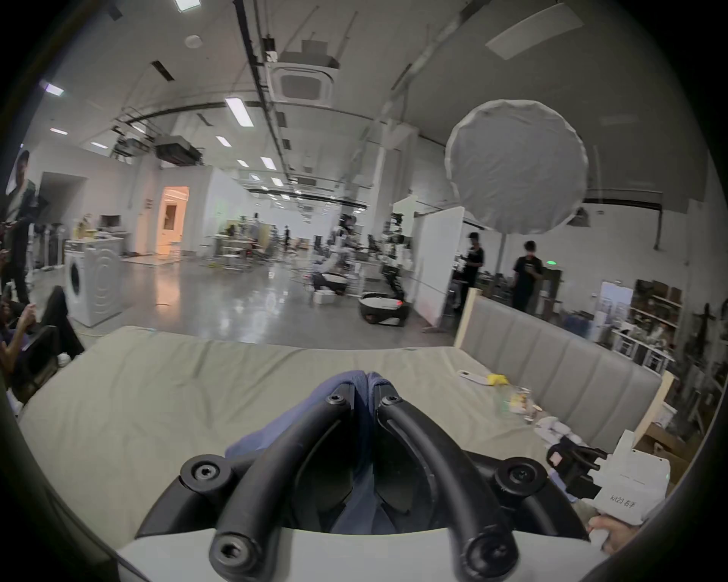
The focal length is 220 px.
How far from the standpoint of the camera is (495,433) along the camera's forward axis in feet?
1.749

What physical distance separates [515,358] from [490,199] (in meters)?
0.898

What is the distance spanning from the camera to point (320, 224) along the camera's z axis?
275.34 inches

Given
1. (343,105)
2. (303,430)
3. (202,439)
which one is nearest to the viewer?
(303,430)

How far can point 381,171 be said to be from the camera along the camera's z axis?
18.259 feet

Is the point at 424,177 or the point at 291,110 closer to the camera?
the point at 291,110

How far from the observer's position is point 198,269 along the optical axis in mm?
4153

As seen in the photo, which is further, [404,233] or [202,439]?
[404,233]

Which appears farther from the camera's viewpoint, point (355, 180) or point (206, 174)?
point (355, 180)

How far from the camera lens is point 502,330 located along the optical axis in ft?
3.173

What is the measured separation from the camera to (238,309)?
257.3 cm

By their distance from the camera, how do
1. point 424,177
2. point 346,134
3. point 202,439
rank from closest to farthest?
point 202,439
point 346,134
point 424,177

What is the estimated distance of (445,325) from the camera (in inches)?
131.30

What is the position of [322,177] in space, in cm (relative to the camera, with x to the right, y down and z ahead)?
(-155.1, -427.7, 725.0)

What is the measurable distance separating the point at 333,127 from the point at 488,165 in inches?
252.88

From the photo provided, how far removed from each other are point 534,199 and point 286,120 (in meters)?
7.171

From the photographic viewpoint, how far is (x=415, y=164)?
620.5 cm

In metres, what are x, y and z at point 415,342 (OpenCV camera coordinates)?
(0.615, 0.619, 2.517)

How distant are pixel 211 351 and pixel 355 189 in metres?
7.297

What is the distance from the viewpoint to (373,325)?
2894 millimetres

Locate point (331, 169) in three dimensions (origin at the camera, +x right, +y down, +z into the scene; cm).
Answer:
(-122.2, -448.1, 708.7)

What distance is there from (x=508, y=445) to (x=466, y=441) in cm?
16.0

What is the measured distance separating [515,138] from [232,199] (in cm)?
779.4
